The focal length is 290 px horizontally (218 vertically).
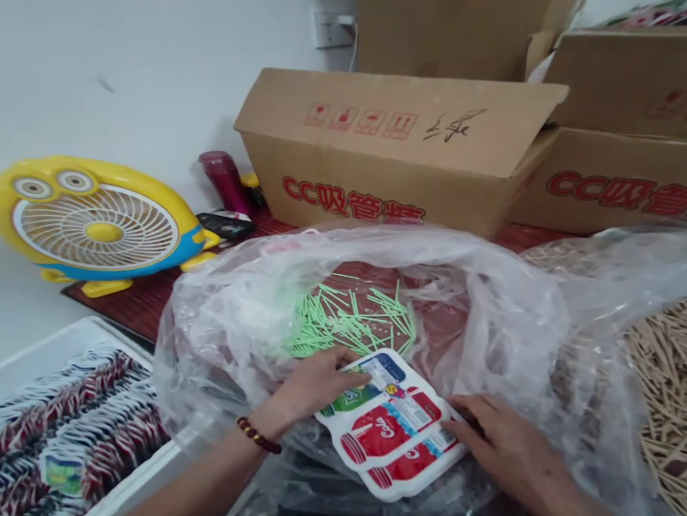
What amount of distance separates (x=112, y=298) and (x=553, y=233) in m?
0.931

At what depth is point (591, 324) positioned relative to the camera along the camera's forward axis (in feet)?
1.063

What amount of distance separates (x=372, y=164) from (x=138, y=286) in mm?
517

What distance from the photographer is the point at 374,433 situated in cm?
30.7

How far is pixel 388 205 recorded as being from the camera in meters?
0.471

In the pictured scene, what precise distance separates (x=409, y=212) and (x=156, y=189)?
0.391 metres

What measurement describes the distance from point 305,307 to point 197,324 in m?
0.163

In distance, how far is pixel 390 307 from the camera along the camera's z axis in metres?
0.483

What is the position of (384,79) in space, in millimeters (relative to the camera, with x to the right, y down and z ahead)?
(58, -324, 424)

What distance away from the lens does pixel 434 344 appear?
0.415m

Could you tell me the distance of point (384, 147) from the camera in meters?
0.414

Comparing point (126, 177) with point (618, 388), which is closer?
point (618, 388)

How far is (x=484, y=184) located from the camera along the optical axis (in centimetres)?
35.8

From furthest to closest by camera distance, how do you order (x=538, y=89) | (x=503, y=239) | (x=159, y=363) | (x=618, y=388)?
(x=503, y=239), (x=159, y=363), (x=538, y=89), (x=618, y=388)

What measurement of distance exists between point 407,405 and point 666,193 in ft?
2.059

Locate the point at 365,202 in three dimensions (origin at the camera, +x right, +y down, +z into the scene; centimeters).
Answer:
(3.7, -12.1, 49.3)

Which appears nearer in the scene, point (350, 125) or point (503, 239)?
point (350, 125)

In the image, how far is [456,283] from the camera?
454 mm

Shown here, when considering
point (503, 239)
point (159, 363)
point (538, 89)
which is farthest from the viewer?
point (503, 239)

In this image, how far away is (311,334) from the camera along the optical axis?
44.5 cm

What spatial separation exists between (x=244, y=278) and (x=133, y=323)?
0.248 metres

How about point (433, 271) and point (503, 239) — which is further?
point (503, 239)

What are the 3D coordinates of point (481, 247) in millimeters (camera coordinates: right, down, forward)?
(171, -17, 355)
